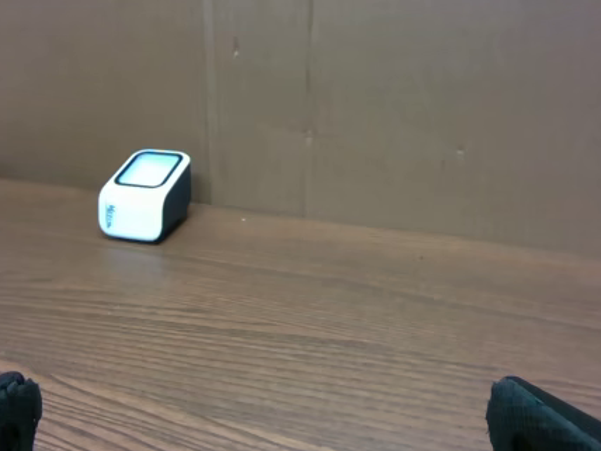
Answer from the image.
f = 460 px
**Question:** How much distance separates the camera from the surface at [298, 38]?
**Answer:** I'd estimate 57.2 centimeters.

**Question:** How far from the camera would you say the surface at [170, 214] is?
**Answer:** Around 58.0 centimeters.

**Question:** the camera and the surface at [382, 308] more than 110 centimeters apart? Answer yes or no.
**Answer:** no

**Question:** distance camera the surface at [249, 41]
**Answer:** Looks like 58.9 centimeters.

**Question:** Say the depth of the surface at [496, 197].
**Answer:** Roughly 58.3 centimeters.

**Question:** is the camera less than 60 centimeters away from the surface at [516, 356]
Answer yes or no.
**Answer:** yes

